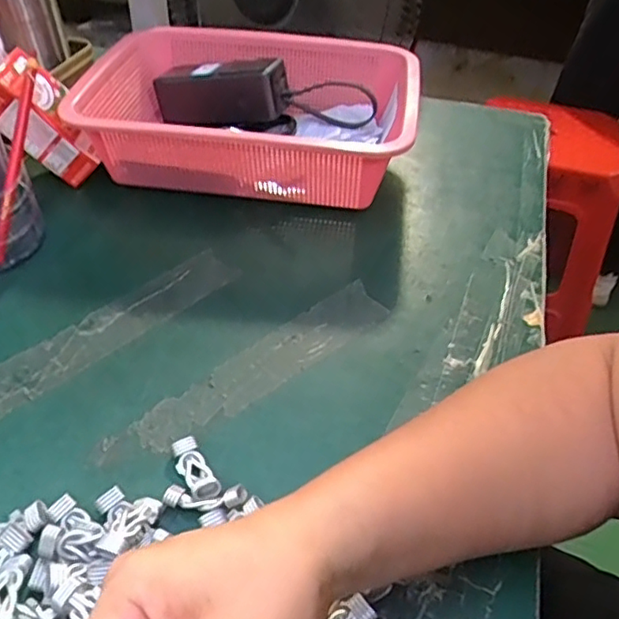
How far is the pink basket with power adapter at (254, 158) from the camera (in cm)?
59.5
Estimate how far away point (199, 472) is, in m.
0.345
